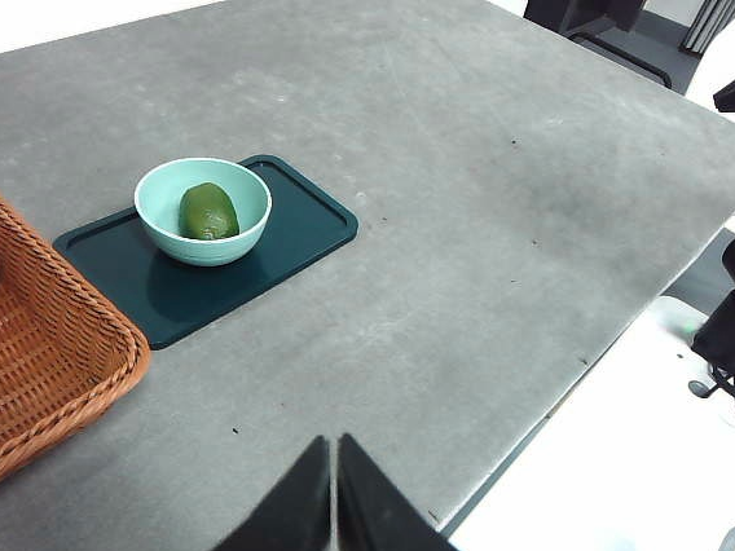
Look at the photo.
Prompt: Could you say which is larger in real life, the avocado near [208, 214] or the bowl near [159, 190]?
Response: the bowl

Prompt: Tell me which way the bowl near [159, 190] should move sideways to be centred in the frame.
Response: right

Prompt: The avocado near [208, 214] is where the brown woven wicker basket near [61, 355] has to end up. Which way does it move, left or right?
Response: right

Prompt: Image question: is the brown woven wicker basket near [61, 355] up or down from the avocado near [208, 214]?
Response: down

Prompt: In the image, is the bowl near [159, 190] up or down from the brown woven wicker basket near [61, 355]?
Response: up

